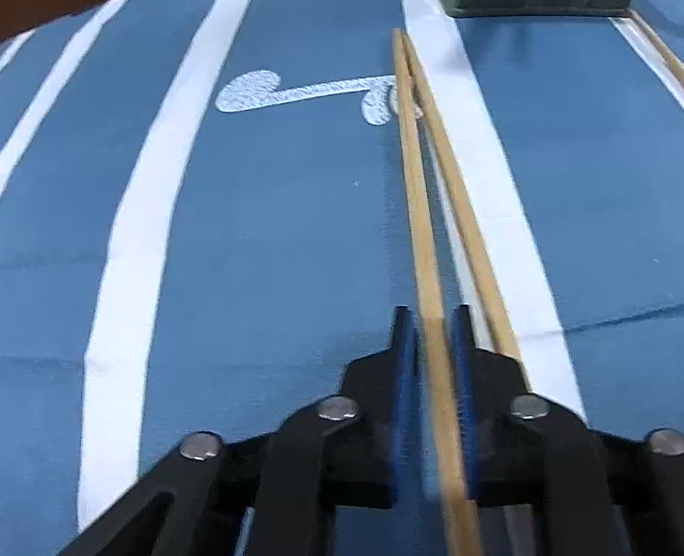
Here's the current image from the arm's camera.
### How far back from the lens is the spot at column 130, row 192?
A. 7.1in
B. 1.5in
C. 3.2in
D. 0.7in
A. 7.1in

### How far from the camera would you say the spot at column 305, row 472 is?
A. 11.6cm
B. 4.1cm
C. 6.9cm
C. 6.9cm

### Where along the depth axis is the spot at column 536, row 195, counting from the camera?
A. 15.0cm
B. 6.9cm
A. 15.0cm

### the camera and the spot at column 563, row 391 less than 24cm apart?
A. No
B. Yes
B. Yes

